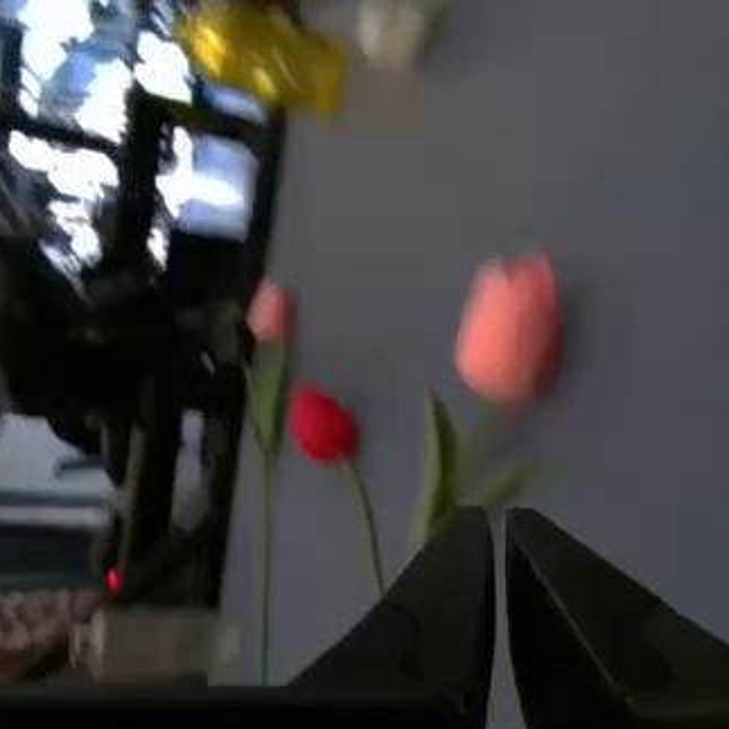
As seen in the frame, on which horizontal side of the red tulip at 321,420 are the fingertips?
right
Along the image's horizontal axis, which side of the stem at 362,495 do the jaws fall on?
right
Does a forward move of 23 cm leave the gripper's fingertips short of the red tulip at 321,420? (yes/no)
yes
